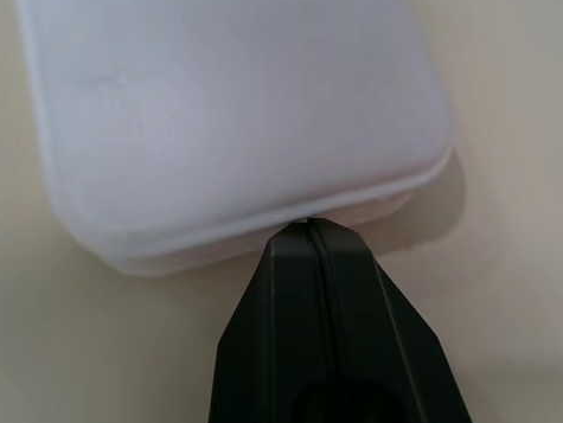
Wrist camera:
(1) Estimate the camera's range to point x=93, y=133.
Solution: 8 centimeters
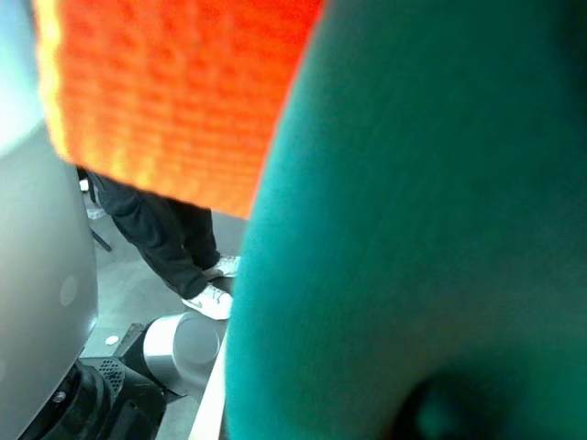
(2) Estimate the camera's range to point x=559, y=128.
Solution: 4 centimeters
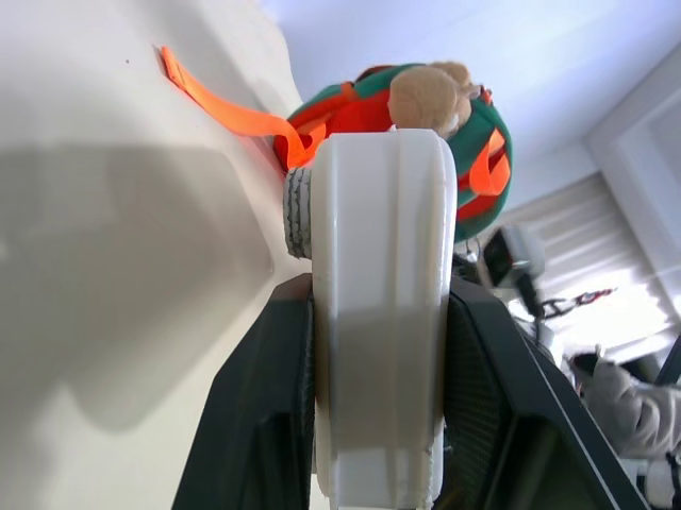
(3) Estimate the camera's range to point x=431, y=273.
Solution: 8 centimeters
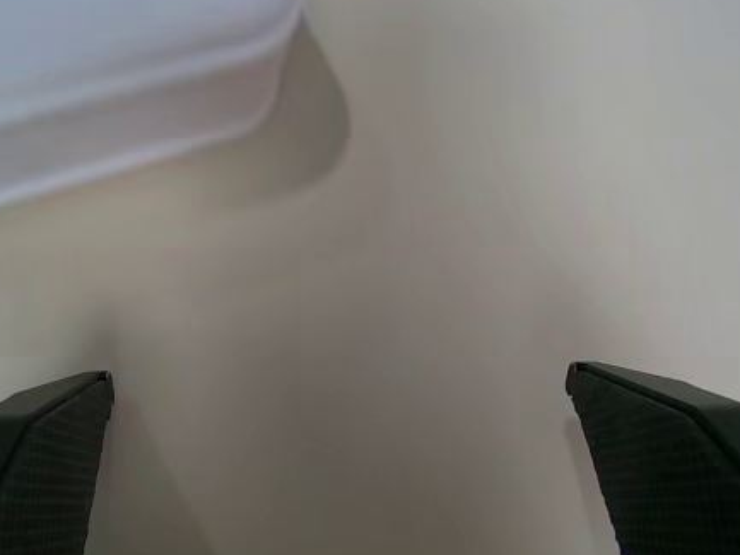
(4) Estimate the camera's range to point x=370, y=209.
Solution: 12 centimeters
